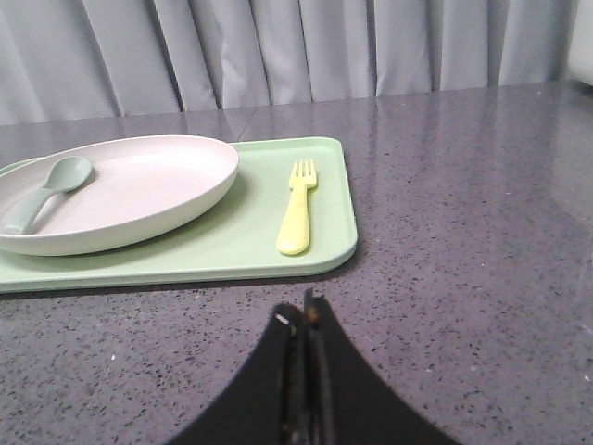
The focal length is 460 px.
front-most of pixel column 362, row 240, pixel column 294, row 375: pixel column 294, row 375
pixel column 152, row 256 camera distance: 12.8 inches
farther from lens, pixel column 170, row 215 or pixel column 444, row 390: pixel column 170, row 215
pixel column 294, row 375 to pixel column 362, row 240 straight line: 9.7 inches
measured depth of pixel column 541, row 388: 7.7 inches
